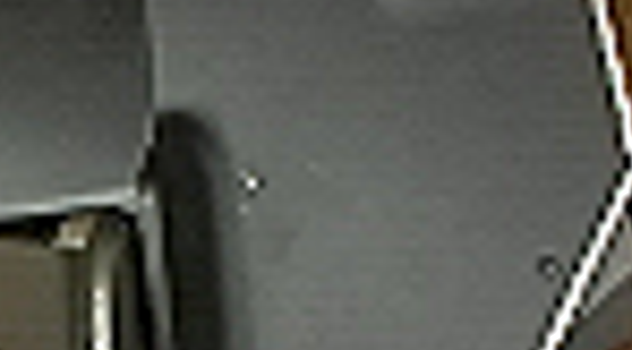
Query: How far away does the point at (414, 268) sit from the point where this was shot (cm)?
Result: 38.7 cm
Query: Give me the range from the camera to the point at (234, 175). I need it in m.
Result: 0.401 m
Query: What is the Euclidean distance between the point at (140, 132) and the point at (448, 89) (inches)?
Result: 6.8 in
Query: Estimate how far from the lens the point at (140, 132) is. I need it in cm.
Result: 44.6 cm
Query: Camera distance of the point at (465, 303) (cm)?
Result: 38.2 cm
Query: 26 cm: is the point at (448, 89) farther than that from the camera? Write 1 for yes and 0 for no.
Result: 1
